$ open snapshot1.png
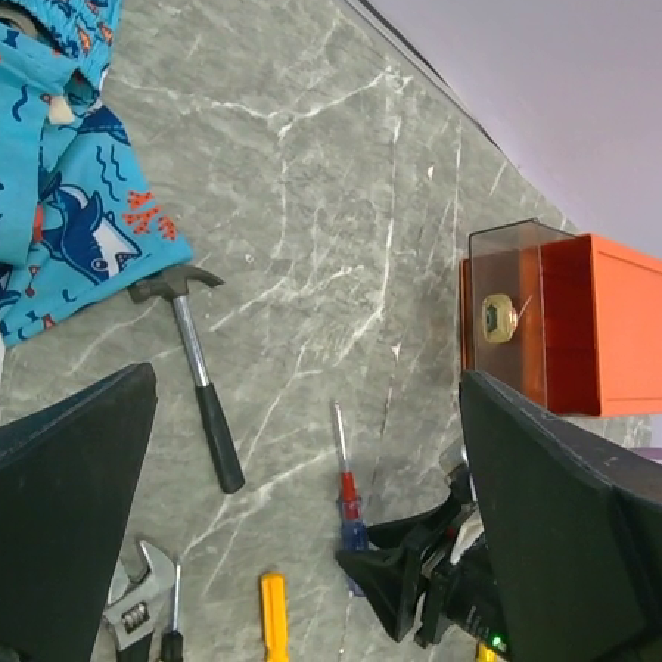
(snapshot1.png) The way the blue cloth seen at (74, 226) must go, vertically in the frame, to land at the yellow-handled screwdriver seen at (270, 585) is down.
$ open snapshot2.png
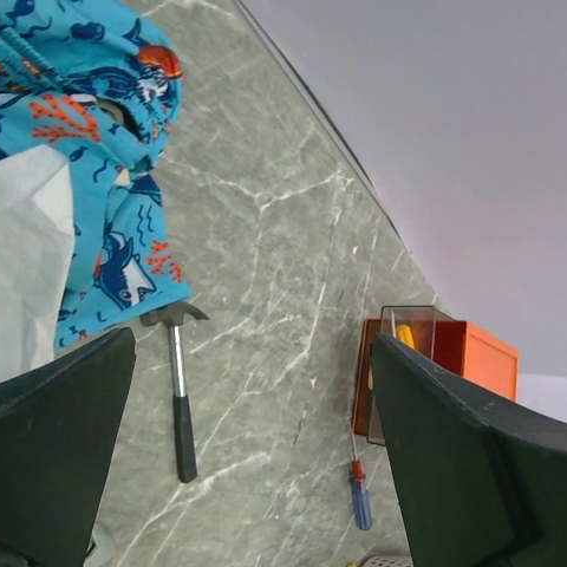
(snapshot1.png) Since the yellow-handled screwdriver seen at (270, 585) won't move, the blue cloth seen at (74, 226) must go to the right in the image to meet it.
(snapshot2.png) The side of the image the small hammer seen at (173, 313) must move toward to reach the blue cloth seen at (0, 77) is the left.
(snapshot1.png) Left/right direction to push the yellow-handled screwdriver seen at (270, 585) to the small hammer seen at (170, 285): left.
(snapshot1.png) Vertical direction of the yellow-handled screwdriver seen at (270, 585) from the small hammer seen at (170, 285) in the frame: down
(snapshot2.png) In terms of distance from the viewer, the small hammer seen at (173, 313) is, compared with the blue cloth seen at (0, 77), farther.
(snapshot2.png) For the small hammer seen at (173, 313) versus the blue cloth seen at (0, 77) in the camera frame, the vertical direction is down.
